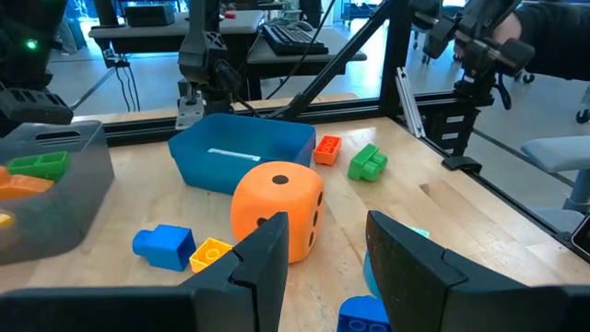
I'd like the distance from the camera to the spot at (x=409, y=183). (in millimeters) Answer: 438 millimeters
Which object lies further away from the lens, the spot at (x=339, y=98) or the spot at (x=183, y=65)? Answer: the spot at (x=339, y=98)
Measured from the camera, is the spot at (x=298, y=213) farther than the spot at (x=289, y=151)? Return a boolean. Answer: false
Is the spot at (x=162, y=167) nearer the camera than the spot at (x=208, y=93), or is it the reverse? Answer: the spot at (x=162, y=167)
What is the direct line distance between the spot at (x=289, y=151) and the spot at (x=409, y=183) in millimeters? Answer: 186 millimeters
